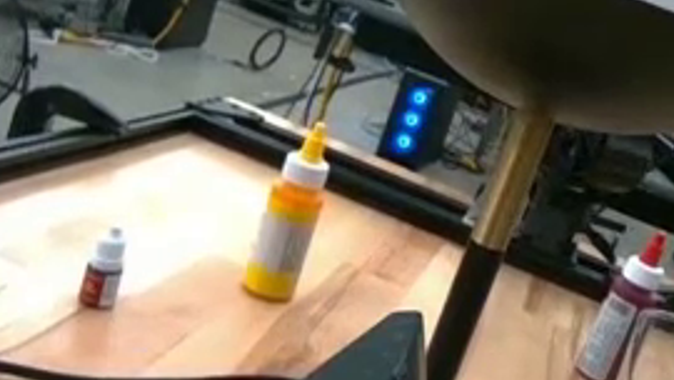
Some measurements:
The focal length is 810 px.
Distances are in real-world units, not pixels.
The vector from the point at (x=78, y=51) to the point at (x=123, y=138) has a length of 299 cm.
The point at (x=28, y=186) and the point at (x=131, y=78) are 293 cm apart.
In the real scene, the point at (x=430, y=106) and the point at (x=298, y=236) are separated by 247 cm, point to point.
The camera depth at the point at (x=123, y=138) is 79 cm.
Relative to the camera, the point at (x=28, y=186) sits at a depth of 65 cm.
